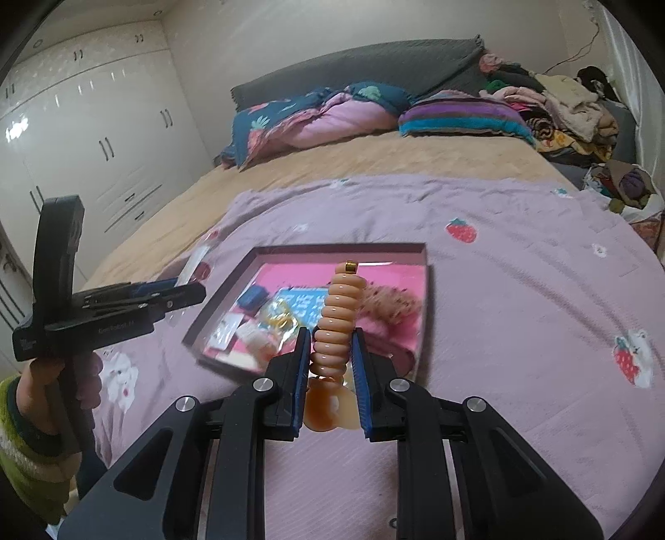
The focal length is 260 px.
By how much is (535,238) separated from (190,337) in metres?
0.568

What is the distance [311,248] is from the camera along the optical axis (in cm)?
42.1

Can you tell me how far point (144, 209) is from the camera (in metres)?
1.899

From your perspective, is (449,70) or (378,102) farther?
(449,70)

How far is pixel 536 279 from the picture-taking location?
0.264 meters

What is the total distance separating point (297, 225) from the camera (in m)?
0.534

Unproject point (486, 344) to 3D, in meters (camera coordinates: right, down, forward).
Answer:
(0.170, 0.078, 0.234)

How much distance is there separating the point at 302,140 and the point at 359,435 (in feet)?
4.236

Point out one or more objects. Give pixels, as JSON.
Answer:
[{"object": "peach spiral hair tie", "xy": [337, 322]}]

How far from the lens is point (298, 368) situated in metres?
0.088

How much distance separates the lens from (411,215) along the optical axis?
46.2 cm

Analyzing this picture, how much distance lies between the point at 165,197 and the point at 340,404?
2.725 metres

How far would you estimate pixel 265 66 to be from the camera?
171.7 cm

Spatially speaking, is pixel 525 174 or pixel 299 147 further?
pixel 299 147

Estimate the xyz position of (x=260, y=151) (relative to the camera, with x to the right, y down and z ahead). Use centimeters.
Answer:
(-38.2, -66.5, 125.1)

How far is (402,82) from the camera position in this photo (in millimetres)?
1426

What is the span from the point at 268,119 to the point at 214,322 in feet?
3.849

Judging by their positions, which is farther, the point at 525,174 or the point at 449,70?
the point at 449,70
